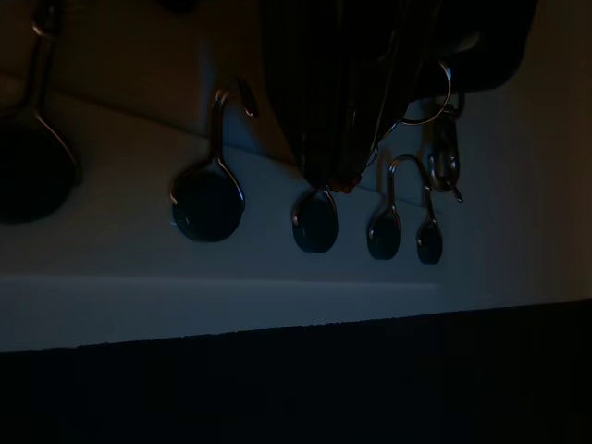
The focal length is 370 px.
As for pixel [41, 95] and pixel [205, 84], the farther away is pixel [205, 84].
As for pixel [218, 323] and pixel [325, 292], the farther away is pixel [325, 292].
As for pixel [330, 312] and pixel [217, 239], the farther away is pixel [330, 312].
